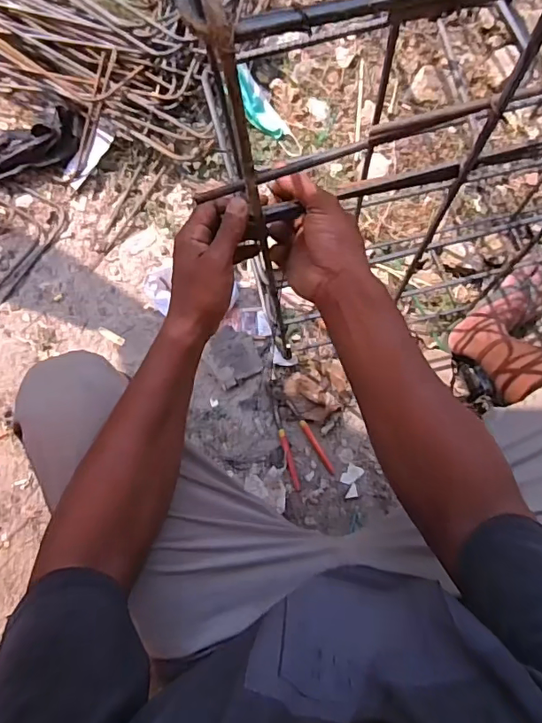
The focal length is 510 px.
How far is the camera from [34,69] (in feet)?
3.263

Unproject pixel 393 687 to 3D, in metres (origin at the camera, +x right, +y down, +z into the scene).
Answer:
(0.077, 0.205, 0.322)

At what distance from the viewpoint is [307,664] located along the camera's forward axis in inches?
14.90

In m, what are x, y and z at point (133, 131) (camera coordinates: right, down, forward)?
(-0.280, -0.467, 1.036)

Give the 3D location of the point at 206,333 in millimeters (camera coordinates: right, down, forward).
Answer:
(-59, -26, 469)

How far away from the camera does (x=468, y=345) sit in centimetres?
99.3

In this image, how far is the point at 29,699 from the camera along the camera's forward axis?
307 mm

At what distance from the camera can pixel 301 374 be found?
1.018 meters

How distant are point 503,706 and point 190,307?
0.356 metres

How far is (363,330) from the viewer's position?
441 mm

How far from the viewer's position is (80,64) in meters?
1.007

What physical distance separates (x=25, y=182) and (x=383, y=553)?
3.234ft

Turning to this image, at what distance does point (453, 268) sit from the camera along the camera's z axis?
1066 millimetres

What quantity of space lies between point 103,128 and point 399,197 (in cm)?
63.1

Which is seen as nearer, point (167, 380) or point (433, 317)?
point (167, 380)

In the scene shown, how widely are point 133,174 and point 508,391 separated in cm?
83.8

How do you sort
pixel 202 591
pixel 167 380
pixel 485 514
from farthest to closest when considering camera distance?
pixel 202 591
pixel 167 380
pixel 485 514

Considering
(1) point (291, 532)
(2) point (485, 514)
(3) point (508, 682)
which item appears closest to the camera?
(3) point (508, 682)

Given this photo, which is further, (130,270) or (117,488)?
(130,270)

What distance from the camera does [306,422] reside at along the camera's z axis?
1.012m

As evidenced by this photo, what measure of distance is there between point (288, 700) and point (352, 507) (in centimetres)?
68.8

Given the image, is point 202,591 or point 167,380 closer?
point 167,380

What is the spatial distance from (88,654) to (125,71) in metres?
1.023
